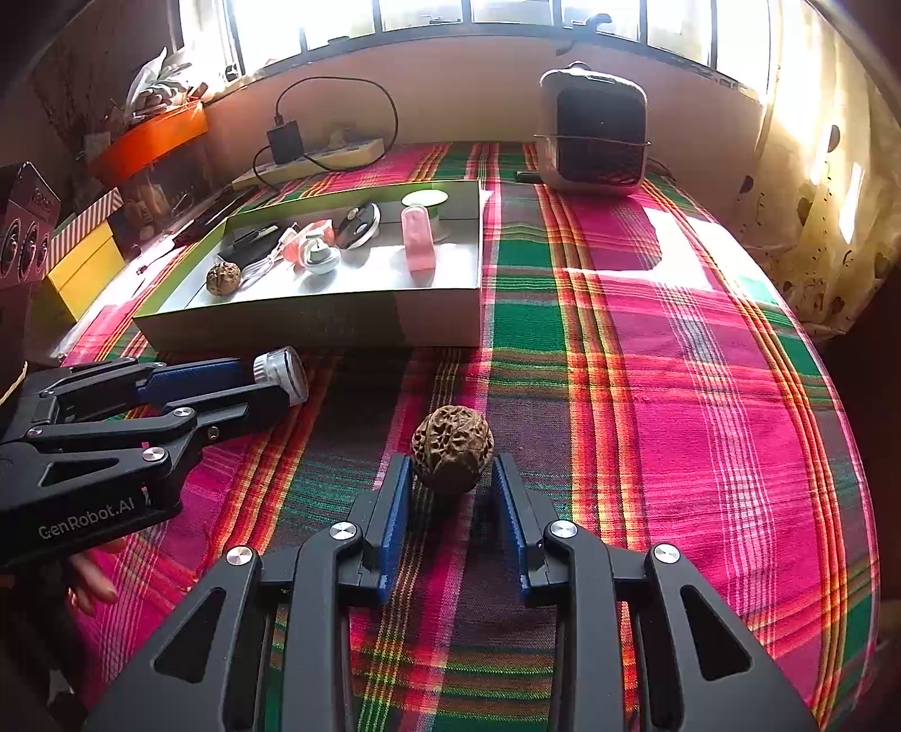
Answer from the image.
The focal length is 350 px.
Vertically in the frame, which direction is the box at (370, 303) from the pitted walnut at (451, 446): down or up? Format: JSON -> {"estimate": "up"}
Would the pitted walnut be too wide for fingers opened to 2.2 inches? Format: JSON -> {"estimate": false}
